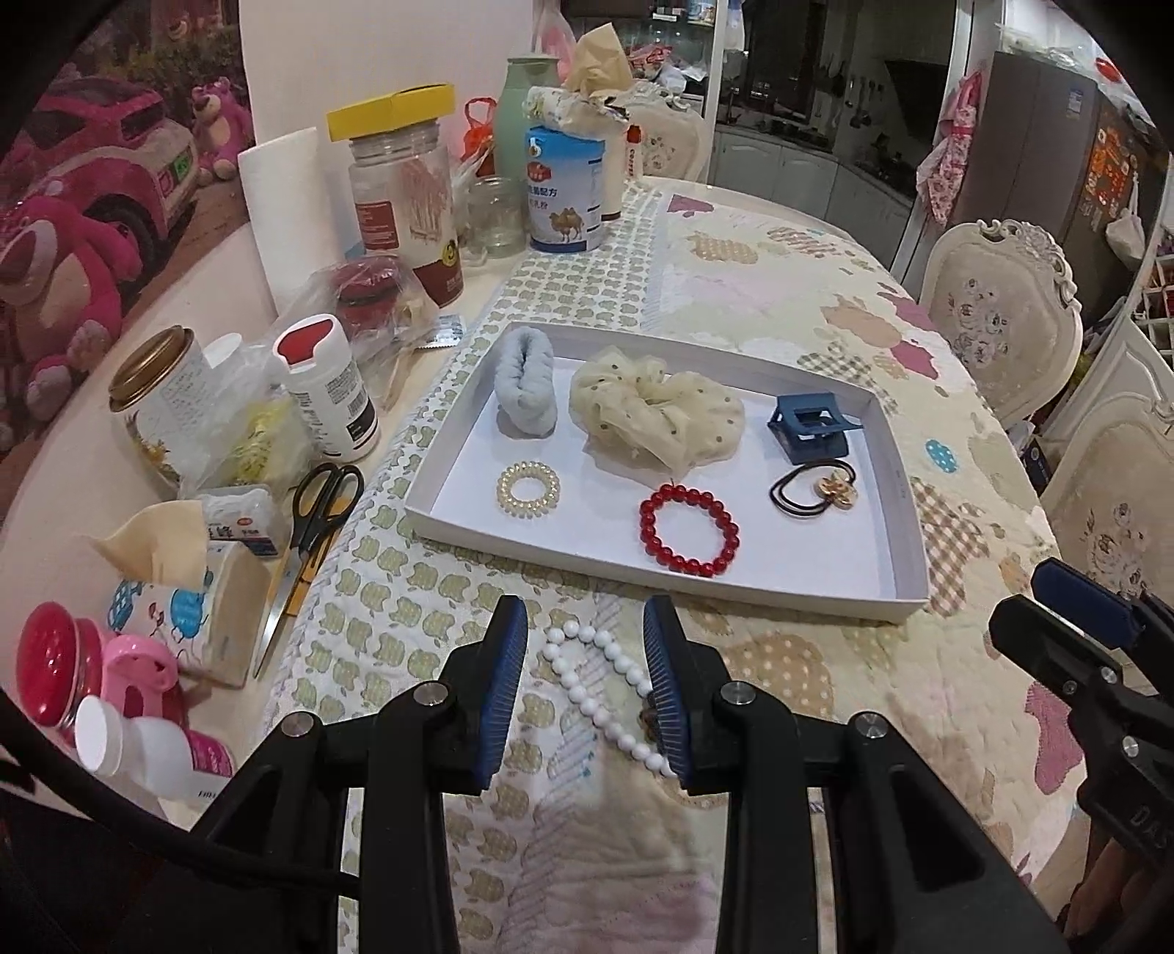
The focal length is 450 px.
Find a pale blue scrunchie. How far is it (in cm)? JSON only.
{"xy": [523, 382], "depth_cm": 30.7}
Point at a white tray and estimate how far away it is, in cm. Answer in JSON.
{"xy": [858, 561], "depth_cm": 27.1}
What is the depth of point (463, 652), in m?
0.095
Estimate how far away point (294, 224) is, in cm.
29.3
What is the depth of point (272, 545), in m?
0.257
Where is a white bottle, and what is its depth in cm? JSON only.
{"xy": [315, 359], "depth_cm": 24.5}
